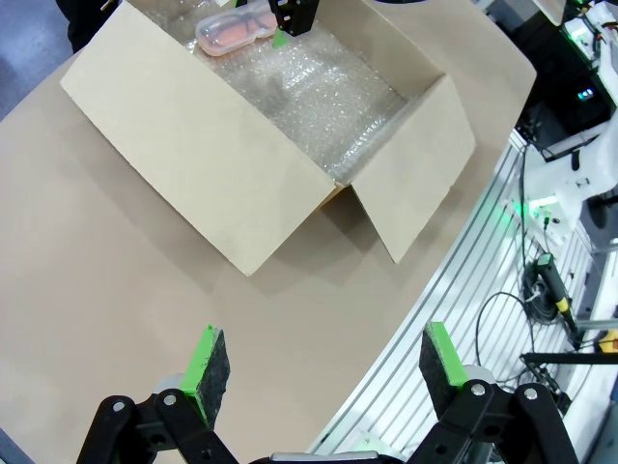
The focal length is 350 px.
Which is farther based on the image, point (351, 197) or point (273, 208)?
point (351, 197)

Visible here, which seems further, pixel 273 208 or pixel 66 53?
pixel 66 53

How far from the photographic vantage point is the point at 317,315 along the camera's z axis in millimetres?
415

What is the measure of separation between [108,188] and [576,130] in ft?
9.346

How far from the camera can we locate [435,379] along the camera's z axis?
11.1cm

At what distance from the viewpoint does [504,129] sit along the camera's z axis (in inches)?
23.03

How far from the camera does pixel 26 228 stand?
32.6 centimetres

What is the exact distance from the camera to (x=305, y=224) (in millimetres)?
432

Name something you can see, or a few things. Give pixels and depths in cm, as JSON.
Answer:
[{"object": "box", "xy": [194, 145], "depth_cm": 33.5}]

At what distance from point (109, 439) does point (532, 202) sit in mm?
919

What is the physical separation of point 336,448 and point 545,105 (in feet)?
8.286

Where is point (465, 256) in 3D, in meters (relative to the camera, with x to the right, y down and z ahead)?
(0.327, 0.040, 0.679)

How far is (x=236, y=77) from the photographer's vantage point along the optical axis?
431 millimetres

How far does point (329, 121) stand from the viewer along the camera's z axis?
1.503 feet

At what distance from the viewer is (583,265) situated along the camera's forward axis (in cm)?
82.5

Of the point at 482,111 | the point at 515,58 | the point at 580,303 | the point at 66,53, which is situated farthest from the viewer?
the point at 66,53

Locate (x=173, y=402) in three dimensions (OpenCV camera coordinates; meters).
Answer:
(-0.040, 0.049, 0.090)

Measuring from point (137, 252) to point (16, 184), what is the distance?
0.647ft
